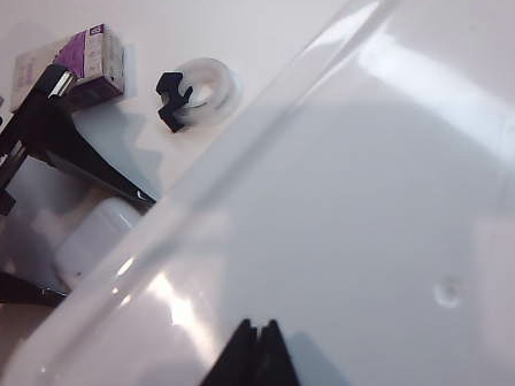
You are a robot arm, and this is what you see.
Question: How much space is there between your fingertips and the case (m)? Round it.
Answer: 0.24

